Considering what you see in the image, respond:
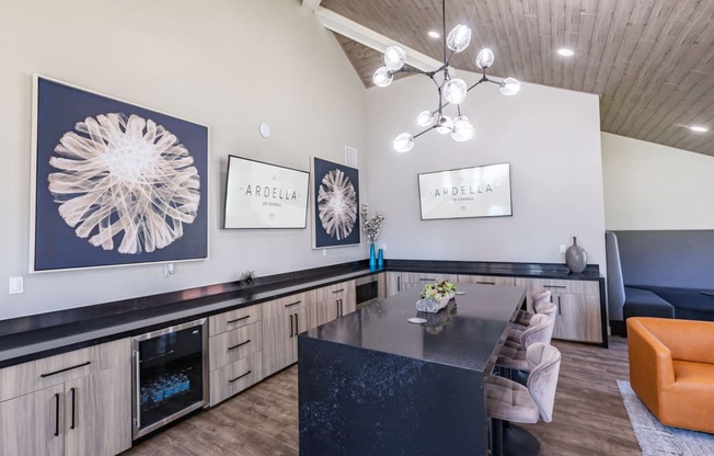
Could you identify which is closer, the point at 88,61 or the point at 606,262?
the point at 88,61

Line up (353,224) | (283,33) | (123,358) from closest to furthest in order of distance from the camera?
(123,358) → (283,33) → (353,224)

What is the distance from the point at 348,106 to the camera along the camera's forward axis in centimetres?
555

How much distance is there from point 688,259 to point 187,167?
7.08 m

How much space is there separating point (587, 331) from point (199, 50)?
5.44 meters

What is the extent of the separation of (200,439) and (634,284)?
645 centimetres

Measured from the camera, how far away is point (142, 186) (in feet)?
8.90

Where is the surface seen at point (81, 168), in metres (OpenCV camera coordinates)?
(-1.98, -0.43, 2.36)

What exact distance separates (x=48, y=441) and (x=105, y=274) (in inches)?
43.8

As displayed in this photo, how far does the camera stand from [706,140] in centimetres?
456

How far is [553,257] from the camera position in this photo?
460cm

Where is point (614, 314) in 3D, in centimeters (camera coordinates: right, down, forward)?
(346, 115, 439)

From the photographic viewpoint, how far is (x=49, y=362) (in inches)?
71.9

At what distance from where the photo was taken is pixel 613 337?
438cm

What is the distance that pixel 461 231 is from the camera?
206 inches

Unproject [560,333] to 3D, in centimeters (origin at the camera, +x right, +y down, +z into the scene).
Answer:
(261, 136, 421)

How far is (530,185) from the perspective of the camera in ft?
15.5

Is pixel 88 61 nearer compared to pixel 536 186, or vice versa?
pixel 88 61

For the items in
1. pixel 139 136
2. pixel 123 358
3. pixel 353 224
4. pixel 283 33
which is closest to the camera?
pixel 123 358

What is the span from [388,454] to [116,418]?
1.81 metres

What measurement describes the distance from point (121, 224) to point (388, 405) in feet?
7.92

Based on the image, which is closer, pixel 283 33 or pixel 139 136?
pixel 139 136

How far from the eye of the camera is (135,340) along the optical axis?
220 cm
